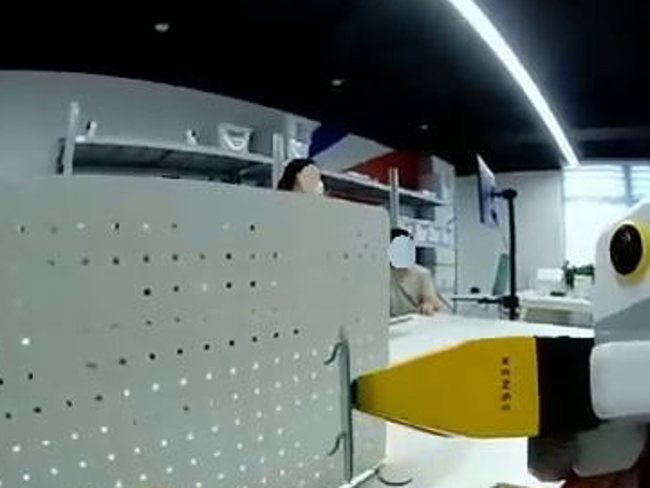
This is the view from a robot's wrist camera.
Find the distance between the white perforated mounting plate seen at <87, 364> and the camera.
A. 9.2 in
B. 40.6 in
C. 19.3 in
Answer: A
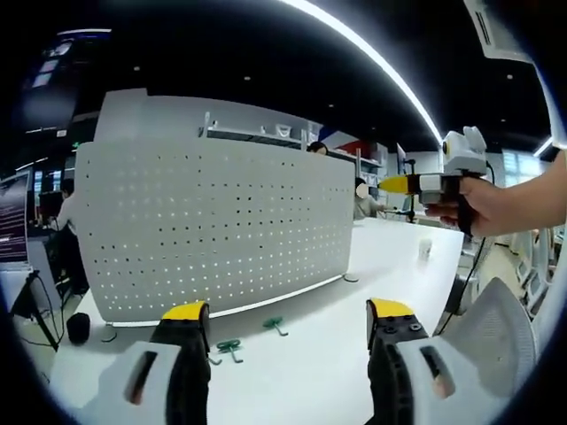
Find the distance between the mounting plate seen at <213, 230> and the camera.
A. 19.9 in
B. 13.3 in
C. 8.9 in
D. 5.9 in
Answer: B
